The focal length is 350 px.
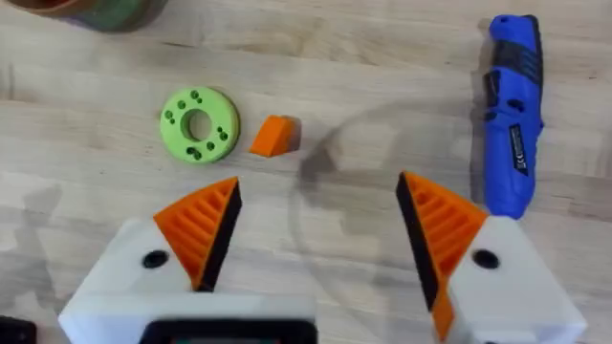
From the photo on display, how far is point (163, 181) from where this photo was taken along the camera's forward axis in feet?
1.410

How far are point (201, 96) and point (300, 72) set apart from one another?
0.382ft

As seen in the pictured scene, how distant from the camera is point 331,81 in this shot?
39.9 cm

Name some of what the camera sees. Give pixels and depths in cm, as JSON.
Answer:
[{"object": "screwdriver", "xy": [513, 114], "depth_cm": 34.3}]

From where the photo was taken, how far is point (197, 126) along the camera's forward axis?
0.418 meters

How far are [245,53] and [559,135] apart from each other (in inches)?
14.17

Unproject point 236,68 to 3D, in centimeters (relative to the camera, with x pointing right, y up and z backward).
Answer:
(-8.6, 11.5, -41.0)

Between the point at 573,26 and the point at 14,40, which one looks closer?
the point at 573,26

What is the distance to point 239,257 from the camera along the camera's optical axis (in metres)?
0.425

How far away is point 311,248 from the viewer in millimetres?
415

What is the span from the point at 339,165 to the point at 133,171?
25.5 cm

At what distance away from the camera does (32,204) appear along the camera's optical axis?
0.452m

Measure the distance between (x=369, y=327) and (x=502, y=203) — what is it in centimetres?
20.6

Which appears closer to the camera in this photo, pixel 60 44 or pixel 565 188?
pixel 565 188

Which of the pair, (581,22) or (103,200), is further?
(103,200)

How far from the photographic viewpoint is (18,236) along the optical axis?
1.503 ft

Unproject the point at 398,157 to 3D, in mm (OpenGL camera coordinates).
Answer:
(99, 11, -396)

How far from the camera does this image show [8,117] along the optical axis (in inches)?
17.61
